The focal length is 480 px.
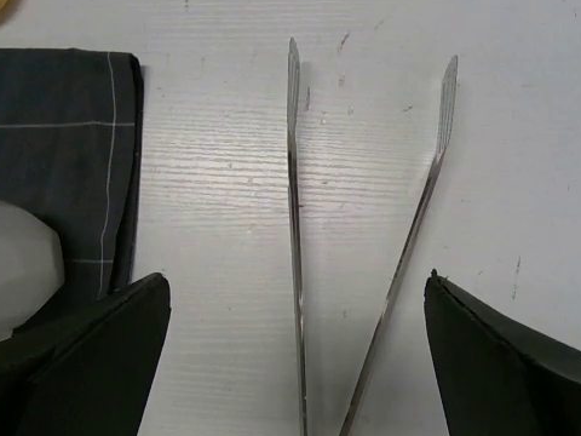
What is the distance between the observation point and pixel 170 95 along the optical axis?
12.33 inches

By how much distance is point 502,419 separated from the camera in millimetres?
86

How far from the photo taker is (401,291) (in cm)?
29.1

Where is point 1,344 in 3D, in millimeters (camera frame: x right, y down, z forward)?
(-56, 25, 93)

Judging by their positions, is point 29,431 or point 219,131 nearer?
point 29,431

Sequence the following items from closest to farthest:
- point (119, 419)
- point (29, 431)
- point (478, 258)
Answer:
point (29, 431) → point (119, 419) → point (478, 258)

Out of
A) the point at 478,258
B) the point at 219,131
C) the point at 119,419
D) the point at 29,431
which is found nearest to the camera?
the point at 29,431

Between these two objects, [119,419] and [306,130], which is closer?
[119,419]

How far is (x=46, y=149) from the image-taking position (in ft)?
1.036

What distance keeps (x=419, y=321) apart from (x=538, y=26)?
203mm

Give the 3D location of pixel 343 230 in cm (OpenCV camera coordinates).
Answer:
(3.3, 0.8, 29.7)

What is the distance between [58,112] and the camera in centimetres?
31.6

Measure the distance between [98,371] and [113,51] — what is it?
0.879 feet

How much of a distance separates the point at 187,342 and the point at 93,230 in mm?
92

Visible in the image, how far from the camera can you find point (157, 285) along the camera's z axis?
14.2 cm

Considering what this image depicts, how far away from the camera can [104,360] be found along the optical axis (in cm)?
10.6

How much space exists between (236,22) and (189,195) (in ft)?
0.383

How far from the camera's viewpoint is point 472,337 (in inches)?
4.09

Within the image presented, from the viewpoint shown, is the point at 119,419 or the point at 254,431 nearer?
the point at 119,419

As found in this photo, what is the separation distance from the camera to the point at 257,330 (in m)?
0.297

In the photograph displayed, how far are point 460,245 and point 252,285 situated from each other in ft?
0.435

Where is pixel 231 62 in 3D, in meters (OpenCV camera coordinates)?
(-0.038, -0.100, 0.312)

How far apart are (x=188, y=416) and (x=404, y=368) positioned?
139mm
